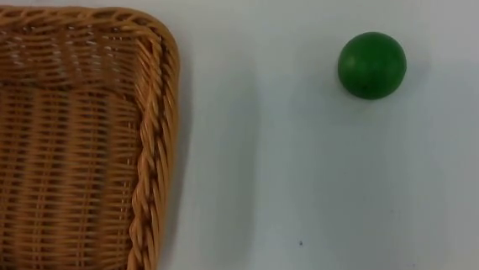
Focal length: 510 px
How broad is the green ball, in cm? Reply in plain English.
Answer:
The estimated width of the green ball is 4.4 cm.
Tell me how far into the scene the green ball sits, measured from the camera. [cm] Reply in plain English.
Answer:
The distance from the camera to the green ball comes out to 33.1 cm.
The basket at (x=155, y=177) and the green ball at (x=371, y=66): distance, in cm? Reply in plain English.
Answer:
The basket and the green ball sit about 15.4 cm from each other.
